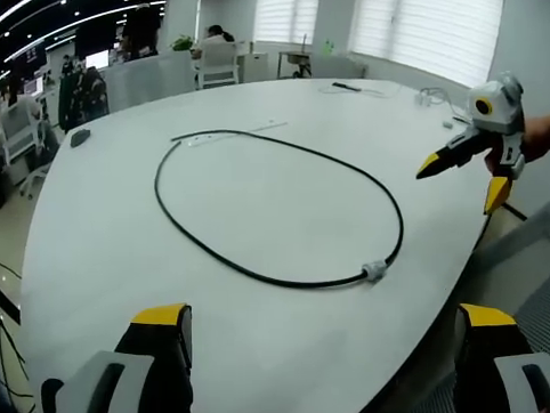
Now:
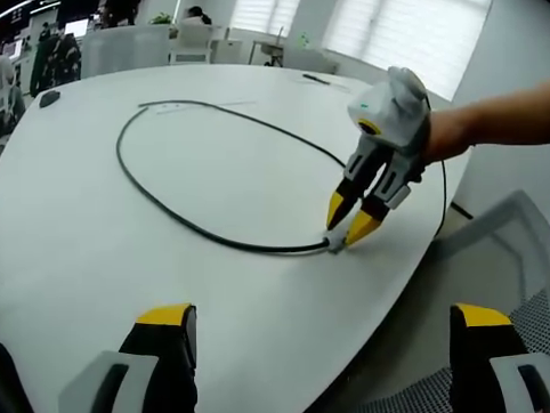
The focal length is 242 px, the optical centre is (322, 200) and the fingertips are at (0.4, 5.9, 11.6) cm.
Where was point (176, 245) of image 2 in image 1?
[221, 286]
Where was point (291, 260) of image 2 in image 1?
[331, 294]
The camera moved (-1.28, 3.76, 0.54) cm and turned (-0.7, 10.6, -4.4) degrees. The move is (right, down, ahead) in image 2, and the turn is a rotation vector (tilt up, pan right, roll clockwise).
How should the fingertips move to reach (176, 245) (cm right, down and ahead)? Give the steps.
Same point in image 1: (221, 286)
Lens distortion: too large to triangulate
Depth by eye ≈ 21.9 cm
Right of the camera ≈ -15.4 cm
Down from the camera ≈ 4.8 cm
From the fingertips = (right, down, depth) - fingertips = (-15.4, 4.8, 21.9) - (0.4, 5.9, 11.6) = (-15.8, -1.1, 10.3) cm
Would closing now pinch that exact spot? no
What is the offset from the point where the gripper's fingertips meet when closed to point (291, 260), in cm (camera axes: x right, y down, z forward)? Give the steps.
Same point in image 1: (331, 294)
Lens distortion: too large to triangulate
Depth by eye ≈ 25.9 cm
Right of the camera ≈ -3.4 cm
Down from the camera ≈ 6.6 cm
From the fingertips = (right, down, depth) - fingertips = (-3.4, 6.6, 25.9) - (0.4, 5.9, 11.6) = (-3.8, 0.7, 14.3) cm
Would closing now pinch that exact spot? no
